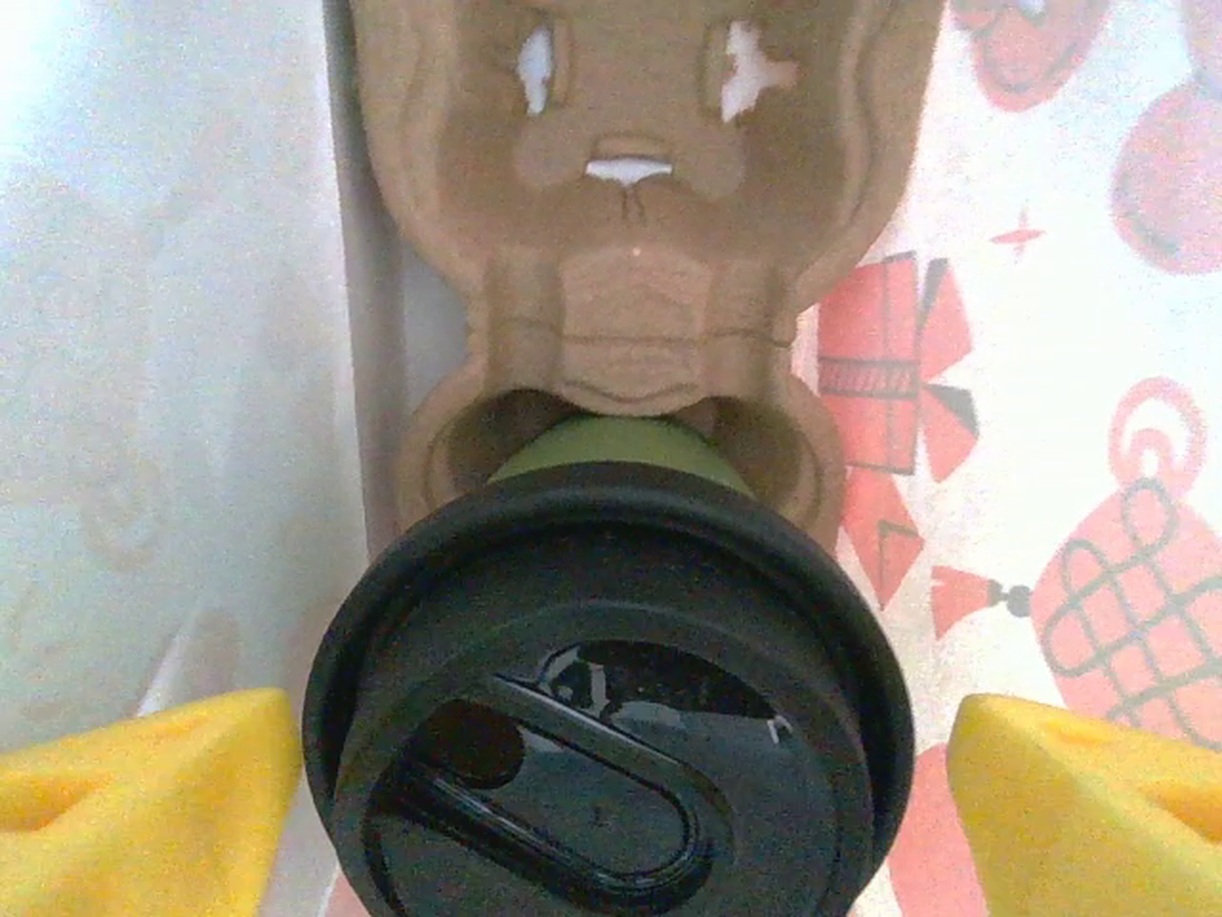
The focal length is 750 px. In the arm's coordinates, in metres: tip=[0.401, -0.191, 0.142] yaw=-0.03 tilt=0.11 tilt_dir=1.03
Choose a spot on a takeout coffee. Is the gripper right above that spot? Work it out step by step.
Takeout coffee: at (608, 688)
Spot straight below the gripper: (620, 730)
Error right in the image ≈ -0.002 m
Error up in the image ≈ 0.017 m
Image right, in the arm's axes = (cos(yaw), sin(yaw)) = (cos(-0.03), sin(-0.03)) = (1.000, -0.030)
Image up, in the arm's axes = (-sin(yaw), cos(yaw)) = (0.030, 1.000)
Move = error right × image right + error up × image up = -0.002 × (1.000, -0.030) + 0.017 × (0.030, 1.000) = (-0.001, 0.017) m
Goal = tip + move = (0.401, -0.191) + (-0.001, 0.017) = (0.400, -0.174) m
Distance to move = √((-0.001)² + 0.017²) = 0.017 m
Lined up (within 0.02 m)? 0.017 < 0.02, so yes
